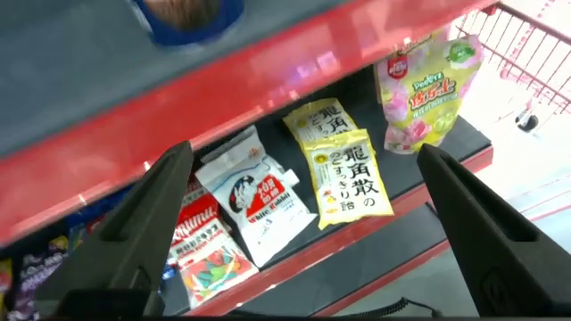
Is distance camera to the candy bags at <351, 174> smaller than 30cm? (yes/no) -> No
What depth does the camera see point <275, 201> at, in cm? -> About 54.2cm.
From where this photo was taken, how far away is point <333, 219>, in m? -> Around 0.521m.
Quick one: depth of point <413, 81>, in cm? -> 48.3cm from the camera.
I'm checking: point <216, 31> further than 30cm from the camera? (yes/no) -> No
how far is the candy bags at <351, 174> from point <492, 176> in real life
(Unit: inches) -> About 29.3in apart.
